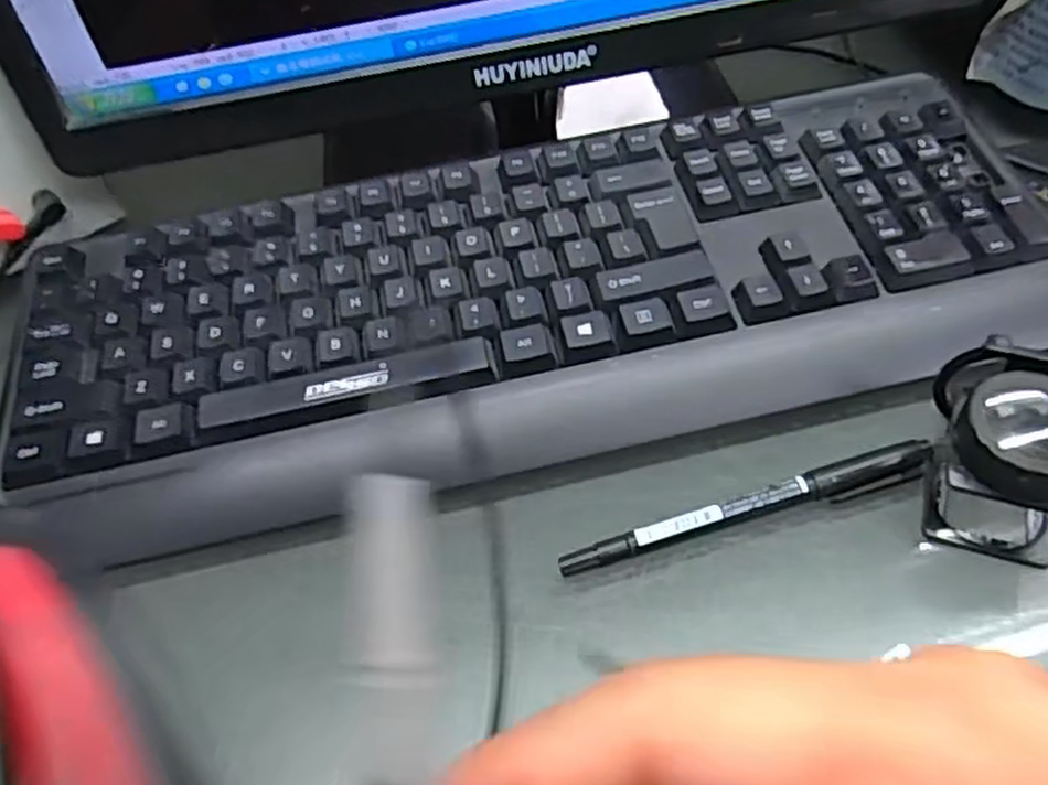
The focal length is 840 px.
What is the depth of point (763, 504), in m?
0.294
